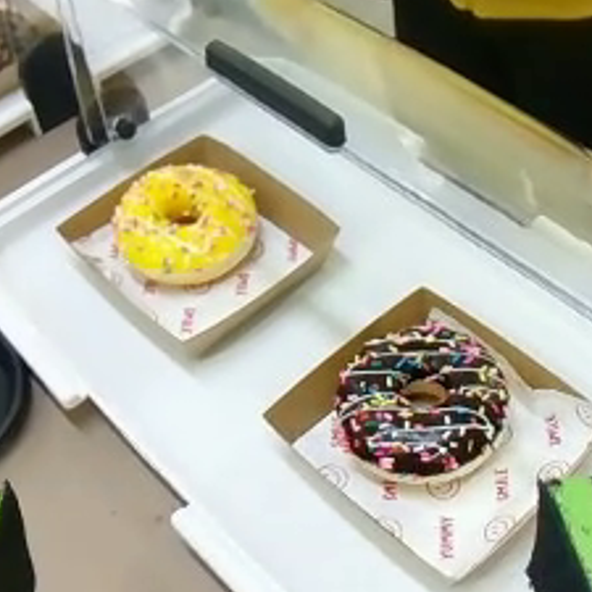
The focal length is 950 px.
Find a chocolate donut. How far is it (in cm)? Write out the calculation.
Position in the image: (424, 395)
Endpoints: (340, 430), (503, 376)
Span in pixels = √((503 - 340)² + (430 - 376)²) = 172 px
Actual span ≈ 9.2 cm
Distance = focal length · actual span / span in pixels = 950 · 9.2 / 172 = 50.8 cm
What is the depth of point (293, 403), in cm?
51.5
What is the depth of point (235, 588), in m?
0.44
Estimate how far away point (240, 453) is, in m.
0.51
